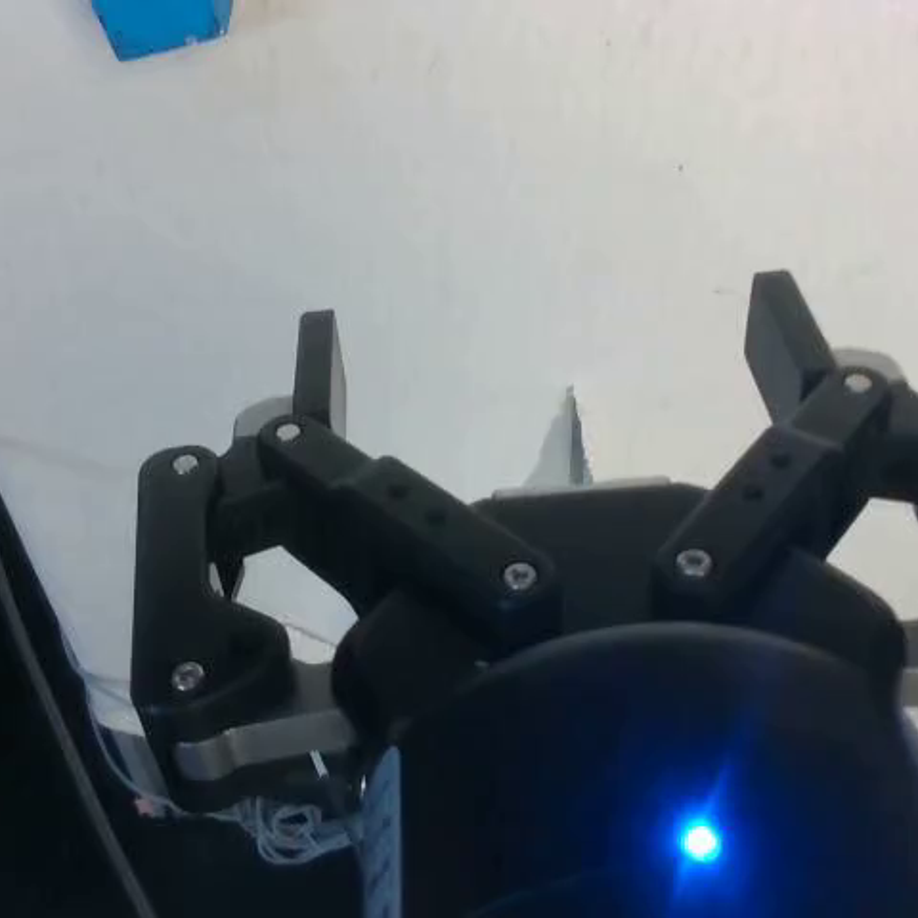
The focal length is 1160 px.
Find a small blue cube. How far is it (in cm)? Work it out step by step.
Position in the image: (153, 33)
Opposite edges: (106, 30), (224, 30)
Span in the image = 224 - 106 = 118 px
Real span: about 5.0 cm
Distance = focal length * real span / span in the image = 1160 * 5.0 / 118 = 49.2 cm
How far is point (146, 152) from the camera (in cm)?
59.5
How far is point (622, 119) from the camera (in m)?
0.58
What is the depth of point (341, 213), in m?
0.62
